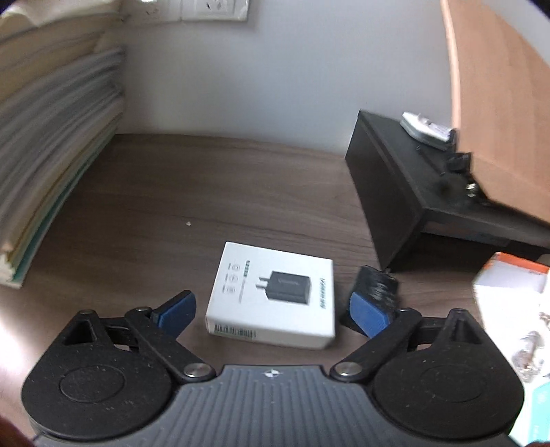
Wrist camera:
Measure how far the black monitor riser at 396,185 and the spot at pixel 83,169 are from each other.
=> About 34.5 centimetres.
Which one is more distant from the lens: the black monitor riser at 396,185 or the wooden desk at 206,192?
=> The wooden desk.
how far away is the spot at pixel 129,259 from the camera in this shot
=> About 18.3 centimetres.
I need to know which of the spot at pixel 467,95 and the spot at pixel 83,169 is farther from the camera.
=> The spot at pixel 83,169.
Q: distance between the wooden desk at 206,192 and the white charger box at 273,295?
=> About 14.3 centimetres.
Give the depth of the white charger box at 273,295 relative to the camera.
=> About 15.2 centimetres.
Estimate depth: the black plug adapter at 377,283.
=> About 17.4 centimetres.
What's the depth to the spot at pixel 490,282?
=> About 20.1 centimetres.
